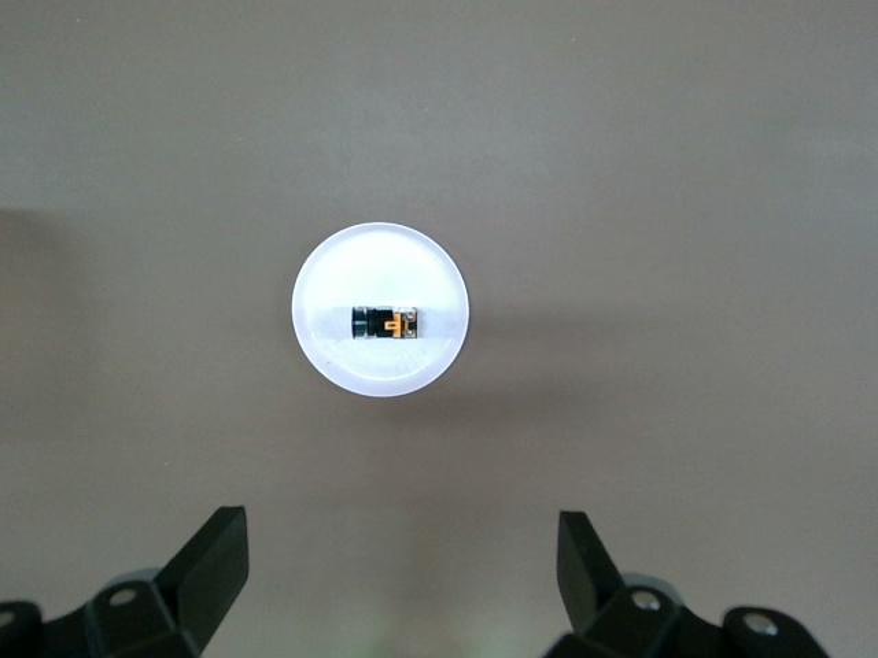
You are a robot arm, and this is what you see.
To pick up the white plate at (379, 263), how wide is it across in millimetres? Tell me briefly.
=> roughly 187 millimeters
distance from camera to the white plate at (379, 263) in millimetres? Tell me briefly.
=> Close to 567 millimeters.
